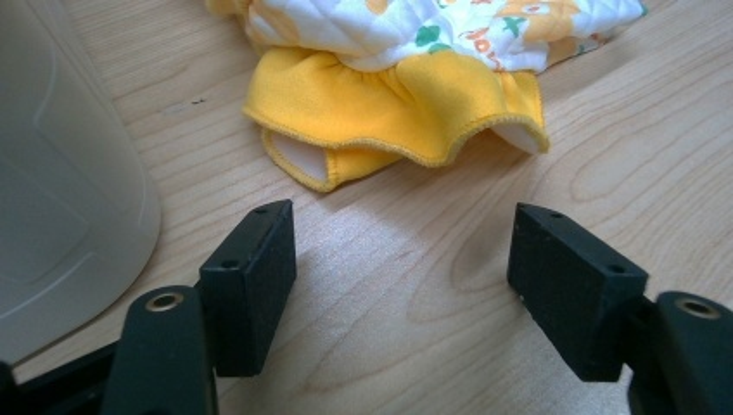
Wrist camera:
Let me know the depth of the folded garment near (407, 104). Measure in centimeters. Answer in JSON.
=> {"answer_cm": 11.2}
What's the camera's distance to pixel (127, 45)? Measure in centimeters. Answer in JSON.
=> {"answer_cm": 15.6}
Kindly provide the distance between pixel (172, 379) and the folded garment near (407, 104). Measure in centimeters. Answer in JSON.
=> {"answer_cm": 9.1}
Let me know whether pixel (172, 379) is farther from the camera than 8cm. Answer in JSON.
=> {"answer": false}
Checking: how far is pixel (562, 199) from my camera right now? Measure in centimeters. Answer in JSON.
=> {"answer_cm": 11.9}
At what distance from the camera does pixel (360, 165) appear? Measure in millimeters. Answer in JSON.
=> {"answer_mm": 115}
